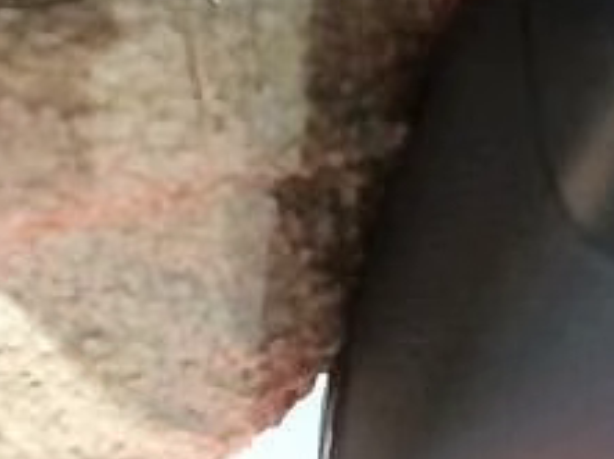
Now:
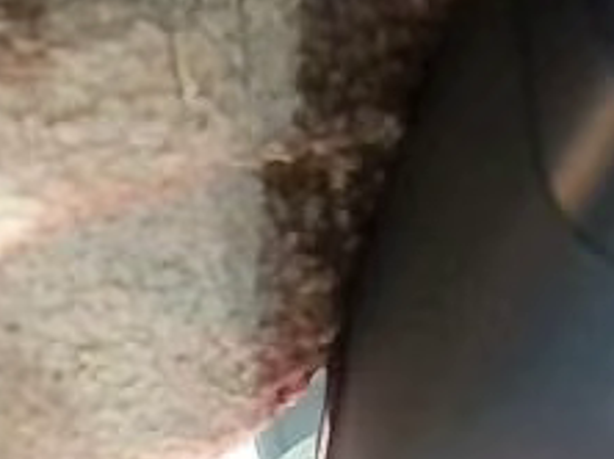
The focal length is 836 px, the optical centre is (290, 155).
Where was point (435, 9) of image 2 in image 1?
on the gripper
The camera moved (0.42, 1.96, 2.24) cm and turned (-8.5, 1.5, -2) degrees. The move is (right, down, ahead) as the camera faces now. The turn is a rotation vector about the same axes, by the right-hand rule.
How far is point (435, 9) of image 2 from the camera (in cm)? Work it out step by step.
Match in image 1: it moves with the camera, so can't triangulate
Depth: about 7.3 cm
